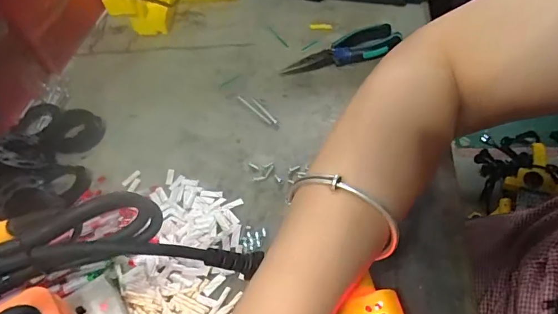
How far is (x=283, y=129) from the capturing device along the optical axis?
1.537 feet

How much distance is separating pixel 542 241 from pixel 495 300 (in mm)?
85

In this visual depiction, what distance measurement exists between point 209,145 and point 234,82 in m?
0.105

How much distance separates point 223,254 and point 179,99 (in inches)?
12.58

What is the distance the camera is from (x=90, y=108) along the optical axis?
1.738 feet

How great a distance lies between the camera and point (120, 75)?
57.0 centimetres

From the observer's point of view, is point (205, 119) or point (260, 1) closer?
point (205, 119)

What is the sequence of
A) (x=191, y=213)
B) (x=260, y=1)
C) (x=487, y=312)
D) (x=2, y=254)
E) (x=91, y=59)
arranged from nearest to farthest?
(x=2, y=254), (x=191, y=213), (x=487, y=312), (x=91, y=59), (x=260, y=1)

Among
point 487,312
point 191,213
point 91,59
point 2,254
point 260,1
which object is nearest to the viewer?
point 2,254

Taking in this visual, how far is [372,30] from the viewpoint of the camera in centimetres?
55.3

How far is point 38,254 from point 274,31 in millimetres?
461

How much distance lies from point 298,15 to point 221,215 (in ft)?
1.152

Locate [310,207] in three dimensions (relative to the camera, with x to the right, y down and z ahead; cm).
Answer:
(1.7, 2.7, 22.6)

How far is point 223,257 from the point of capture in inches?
10.02

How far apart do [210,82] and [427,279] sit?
359 mm

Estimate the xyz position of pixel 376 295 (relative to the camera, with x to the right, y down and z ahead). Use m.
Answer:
(0.065, 0.093, 0.275)

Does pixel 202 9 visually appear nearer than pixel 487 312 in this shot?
No

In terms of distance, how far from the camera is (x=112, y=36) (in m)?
0.633

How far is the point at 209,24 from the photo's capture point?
0.638m

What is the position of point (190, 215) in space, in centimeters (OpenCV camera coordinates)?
(-8.2, 5.6, 40.5)

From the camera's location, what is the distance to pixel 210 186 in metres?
0.431

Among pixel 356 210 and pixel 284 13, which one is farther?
pixel 284 13

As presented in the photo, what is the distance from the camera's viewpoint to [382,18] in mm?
618
